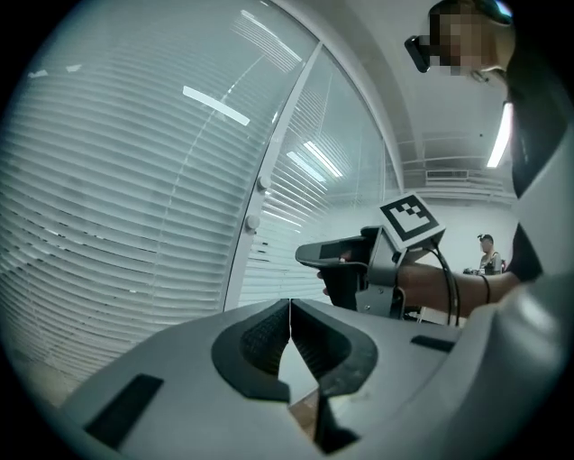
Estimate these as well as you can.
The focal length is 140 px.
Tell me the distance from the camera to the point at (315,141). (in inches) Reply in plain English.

The point at (315,141) sits 19.3 inches from the camera.

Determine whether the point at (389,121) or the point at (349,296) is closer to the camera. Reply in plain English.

In the comparison between the point at (389,121) and the point at (349,296), the closer to the camera is the point at (349,296).

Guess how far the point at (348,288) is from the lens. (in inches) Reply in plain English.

Relative to the camera, the point at (348,288) sits at a depth of 6.5 inches.

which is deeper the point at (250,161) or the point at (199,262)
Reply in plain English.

Of the point at (250,161) and the point at (199,262), the more remote from the camera is the point at (250,161).

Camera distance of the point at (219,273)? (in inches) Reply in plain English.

As far as I can tell, the point at (219,273) is 11.6 inches from the camera.

